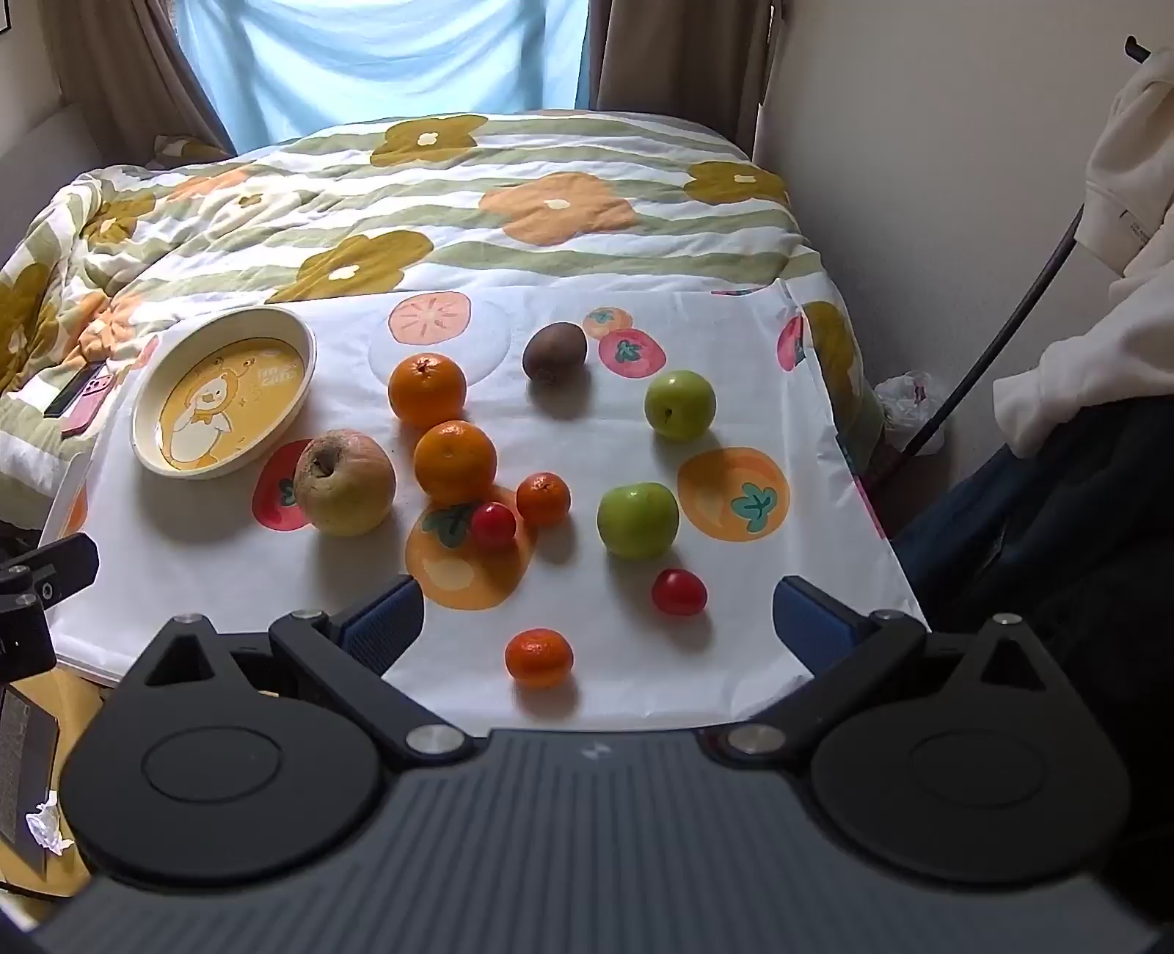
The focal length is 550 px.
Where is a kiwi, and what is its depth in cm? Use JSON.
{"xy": [556, 352], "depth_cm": 43.5}
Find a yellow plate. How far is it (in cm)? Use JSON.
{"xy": [221, 395], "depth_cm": 42.2}
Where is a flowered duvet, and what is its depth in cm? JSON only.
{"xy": [605, 200], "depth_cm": 97.8}
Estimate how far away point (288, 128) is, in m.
1.337
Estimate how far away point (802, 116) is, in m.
1.109
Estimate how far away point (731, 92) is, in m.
1.307
